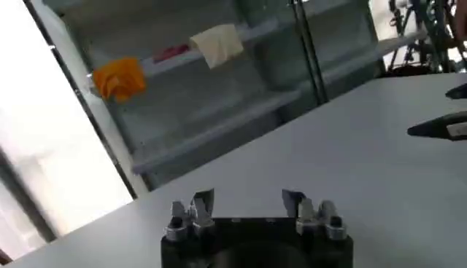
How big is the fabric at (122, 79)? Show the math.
Actual size ~ 18.1 cm
Edge pixels: (99, 90), (141, 70)
Size in the image = sqrt((141 - 99)**2 + (90 - 70)**2) = 47 px
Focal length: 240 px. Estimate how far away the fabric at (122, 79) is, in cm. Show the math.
Distance from the camera = focal length * actual size / size in the image = 240 * 18.1 / 47 = 92.4 cm
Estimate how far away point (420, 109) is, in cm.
43.0
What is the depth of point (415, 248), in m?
0.20
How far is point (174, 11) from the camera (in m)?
1.35
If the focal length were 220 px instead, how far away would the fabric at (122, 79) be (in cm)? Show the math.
Distance from the camera = focal length * actual size / size in the image = 220 * 18.1 / 47 = 84.7 cm
